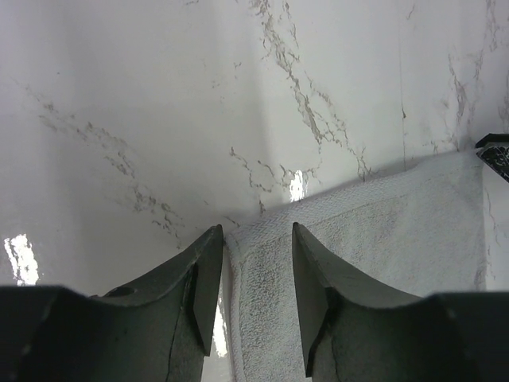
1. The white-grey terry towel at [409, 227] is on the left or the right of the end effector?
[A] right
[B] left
A
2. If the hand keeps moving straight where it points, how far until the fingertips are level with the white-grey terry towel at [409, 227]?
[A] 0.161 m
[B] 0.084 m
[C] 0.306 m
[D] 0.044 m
D
